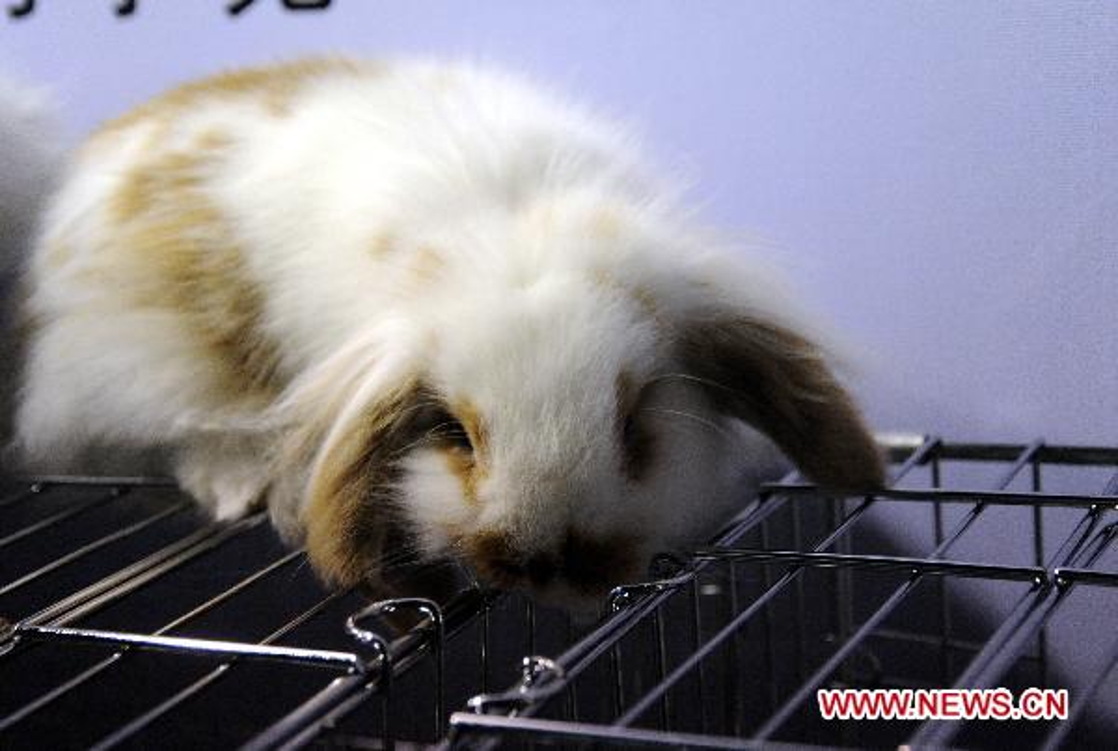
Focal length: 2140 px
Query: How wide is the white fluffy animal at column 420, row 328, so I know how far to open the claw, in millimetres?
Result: 166 mm
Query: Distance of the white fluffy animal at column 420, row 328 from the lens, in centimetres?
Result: 63.1 cm
